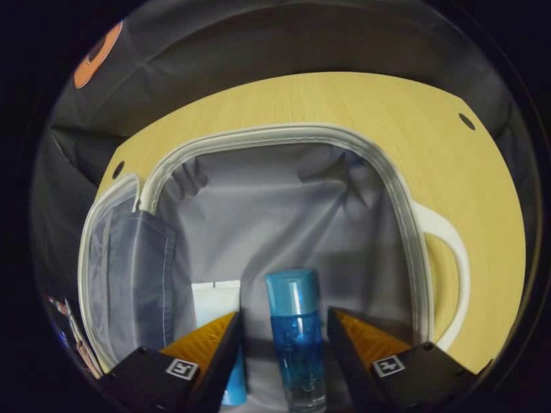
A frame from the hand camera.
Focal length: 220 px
### I wonder if pixel 434,204 is further away from the camera than pixel 190,353. Write 1 for yes and 0 for no.
1

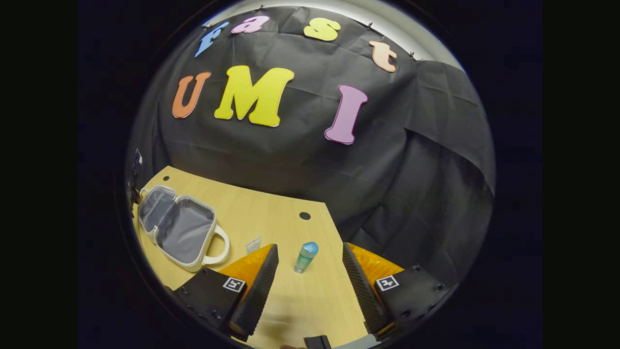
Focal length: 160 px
### I wonder if pixel 305,108 is further away from the camera than the blue cap at 311,248. Write 1 for yes and 0 for no.
1

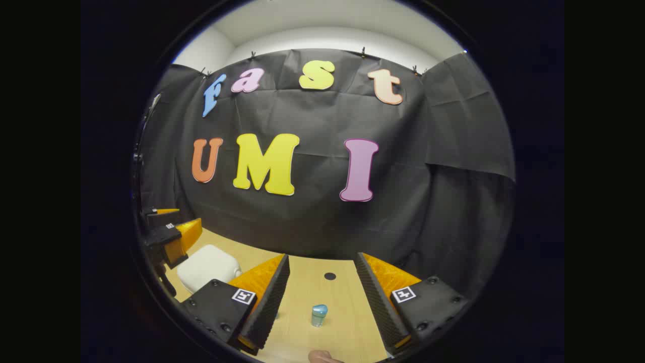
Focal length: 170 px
### I wonder if pixel 296,294 is further away from the camera than pixel 286,251. Write 1 for yes and 0 for no.
0

